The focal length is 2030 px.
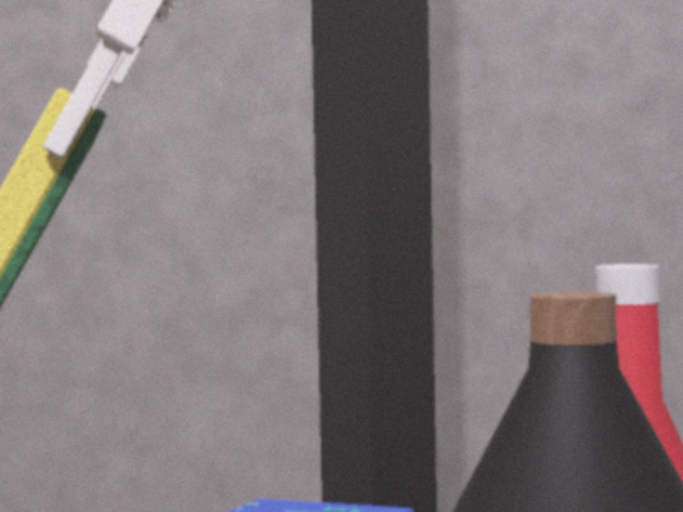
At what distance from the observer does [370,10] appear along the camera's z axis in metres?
2.806

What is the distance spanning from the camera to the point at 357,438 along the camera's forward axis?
2872mm

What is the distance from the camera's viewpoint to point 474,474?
720 mm

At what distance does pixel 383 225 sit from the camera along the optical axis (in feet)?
9.288

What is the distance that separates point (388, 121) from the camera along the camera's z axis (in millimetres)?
2827

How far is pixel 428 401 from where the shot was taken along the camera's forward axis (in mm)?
2879

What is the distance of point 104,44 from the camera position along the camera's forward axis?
0.902 metres
